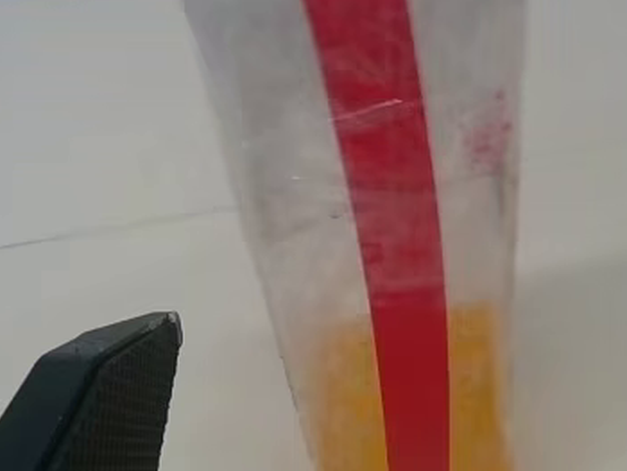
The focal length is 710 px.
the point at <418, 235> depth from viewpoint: 4.2 inches
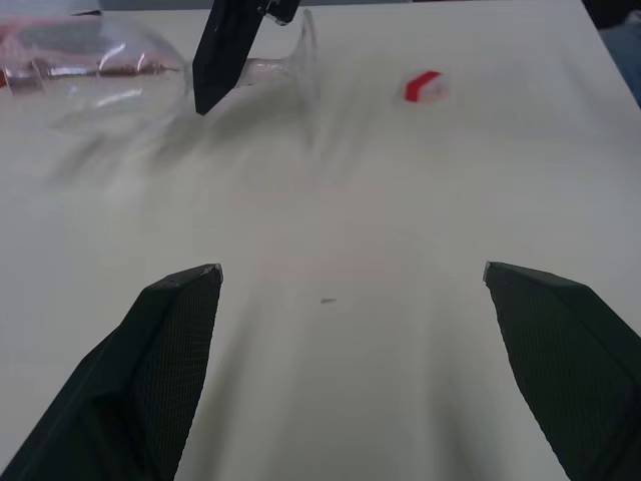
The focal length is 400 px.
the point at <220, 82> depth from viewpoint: 9.8 inches
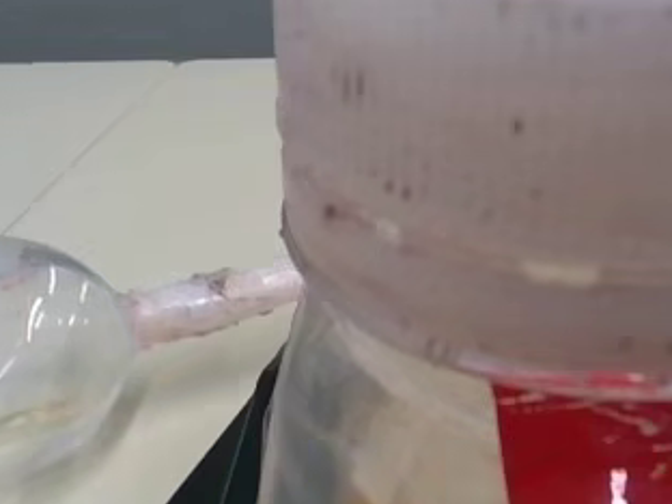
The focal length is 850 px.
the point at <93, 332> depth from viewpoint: 8.7 inches
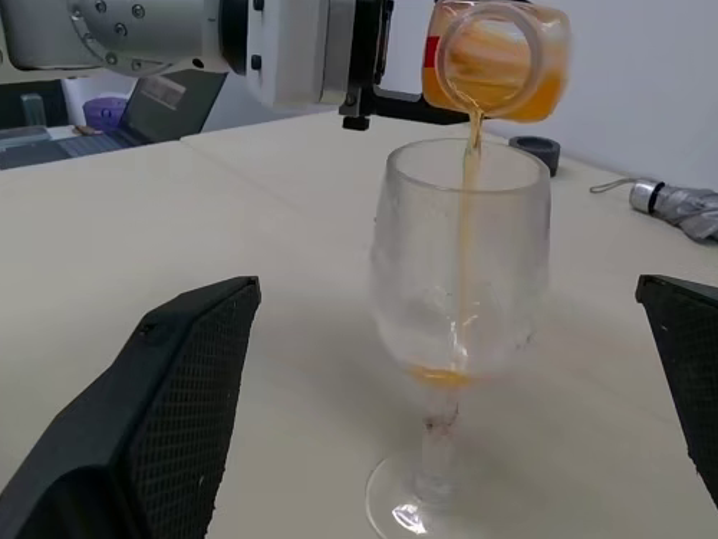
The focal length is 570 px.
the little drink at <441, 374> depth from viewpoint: 8.2 inches
